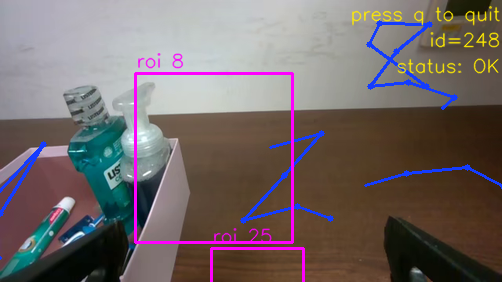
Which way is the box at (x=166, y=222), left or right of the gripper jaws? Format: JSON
{"value": "left"}
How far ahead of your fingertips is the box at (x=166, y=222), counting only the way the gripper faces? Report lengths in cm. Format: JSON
{"value_cm": 12.9}
